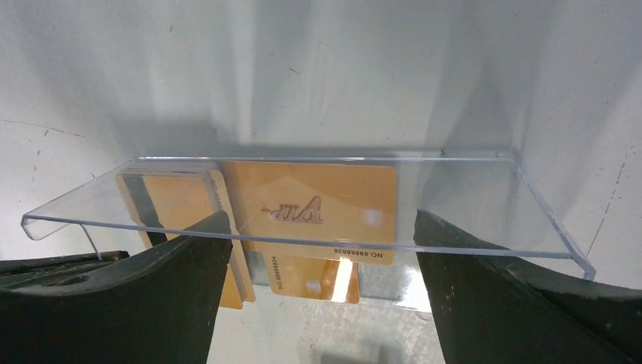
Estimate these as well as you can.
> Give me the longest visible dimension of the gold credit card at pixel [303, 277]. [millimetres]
Approximately 53 mm.
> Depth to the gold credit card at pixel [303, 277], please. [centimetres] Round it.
Approximately 19 cm.
